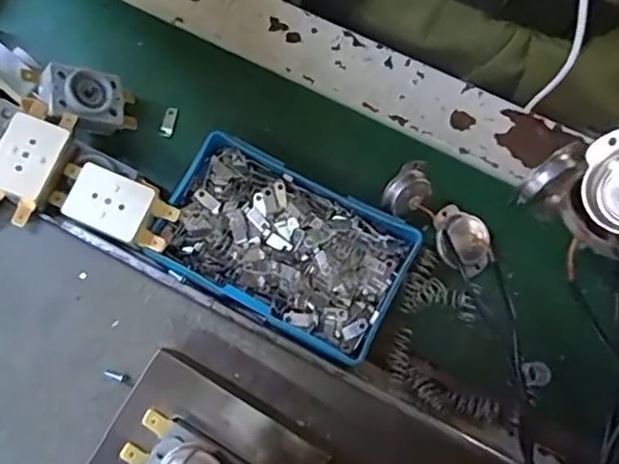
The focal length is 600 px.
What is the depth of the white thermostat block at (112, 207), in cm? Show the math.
Edges: (73, 181), (174, 222)
Actual span ≈ 5.1 cm
Apparent span = √((174 − 73)² + (222 − 181)²) = 109 px
Depth = focal length × actual span / apparent span = 600 × 5.1 / 109 = 28.1 cm
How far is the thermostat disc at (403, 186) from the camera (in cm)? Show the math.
Edges: (405, 163), (405, 217)
Actual span ≈ 2.6 cm
Apparent span = 217 − 163 = 54 px
Depth = focal length × actual span / apparent span = 600 × 2.6 / 54 = 28.9 cm
